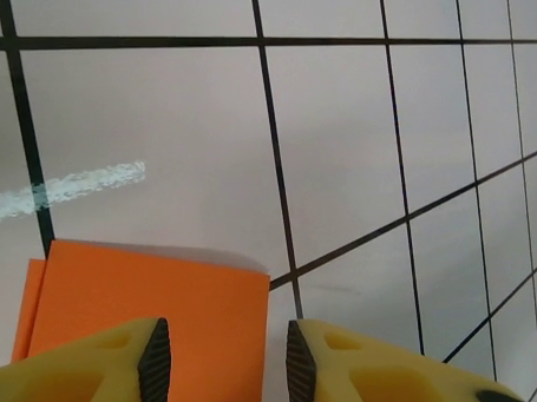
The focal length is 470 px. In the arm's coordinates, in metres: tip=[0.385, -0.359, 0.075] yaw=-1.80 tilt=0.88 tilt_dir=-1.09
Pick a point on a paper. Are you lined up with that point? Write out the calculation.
Paper: at (154, 298)
Where the gripper would land if lowered vertically: (87, 293)
Offset right in the image ~ 0.024 m
Offset up in the image ~ -0.005 m
Image right, in the arm's axes = (cos(yaw), sin(yaw)) = (cos(-1.80), sin(-1.80)) = (-0.227, -0.974)
Image up, in the arm's axes = (-sin(yaw), cos(yaw)) = (0.974, -0.227)
Move = offset right * image right + offset up * image up = 0.024 * (-0.227, -0.974) + (-0.005) * (0.974, -0.227) = (-0.010, -0.022) m
Target = tip + move = (0.385, -0.359) + (-0.010, -0.022) = (0.375, -0.381) m
Length of the move = sqrt((-0.010)**2 + (-0.022)**2) = 0.024 m
Lined up (within 0.02 m)? 0.024 >= 0.02, so no
